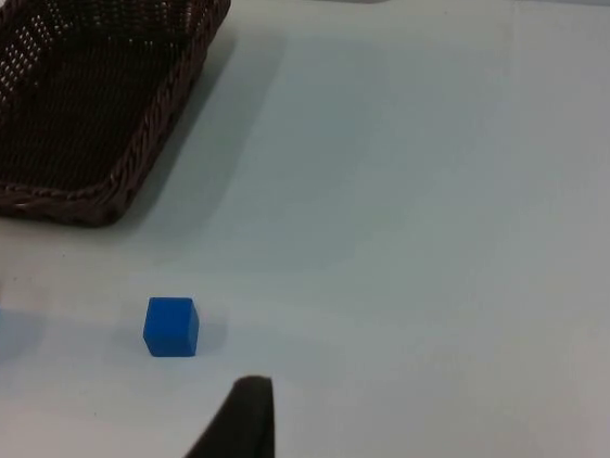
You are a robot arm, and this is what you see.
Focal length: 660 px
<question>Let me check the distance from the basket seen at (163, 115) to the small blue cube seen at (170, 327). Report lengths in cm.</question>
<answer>17.4</answer>
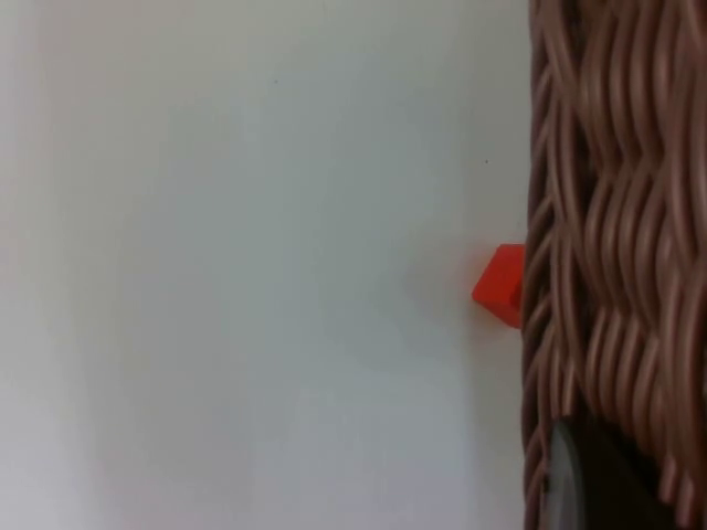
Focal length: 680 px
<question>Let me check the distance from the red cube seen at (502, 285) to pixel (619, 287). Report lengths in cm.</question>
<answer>18.4</answer>
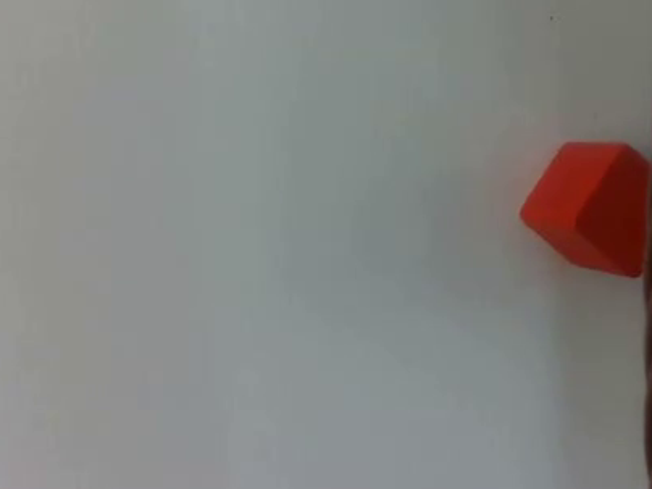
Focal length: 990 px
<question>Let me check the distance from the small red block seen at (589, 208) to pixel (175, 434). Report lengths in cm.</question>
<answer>13.5</answer>
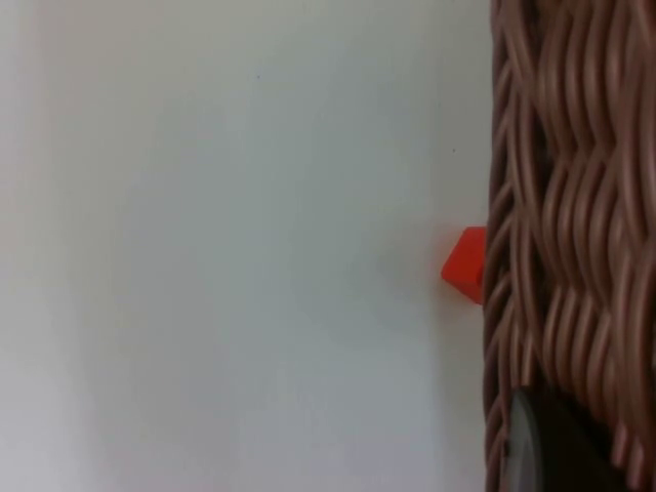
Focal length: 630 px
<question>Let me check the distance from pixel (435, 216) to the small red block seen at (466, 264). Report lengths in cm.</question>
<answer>3.1</answer>
